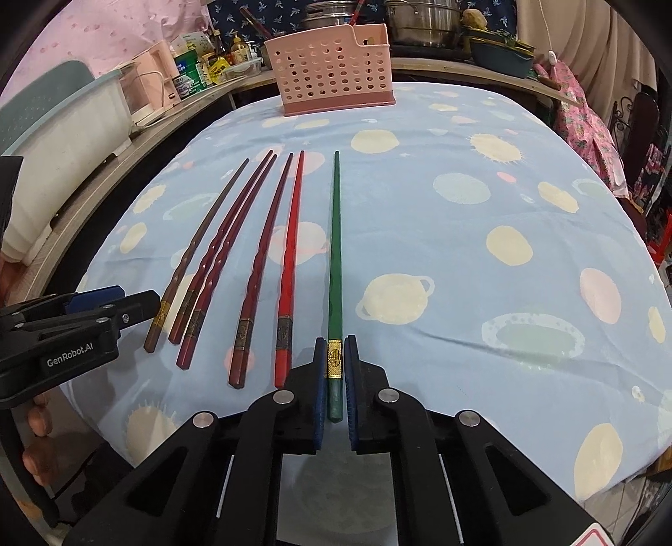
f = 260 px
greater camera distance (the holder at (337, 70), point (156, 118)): Point (156, 118)
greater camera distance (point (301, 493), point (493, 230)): Point (493, 230)
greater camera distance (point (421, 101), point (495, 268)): Point (421, 101)
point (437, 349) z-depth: 11.9cm
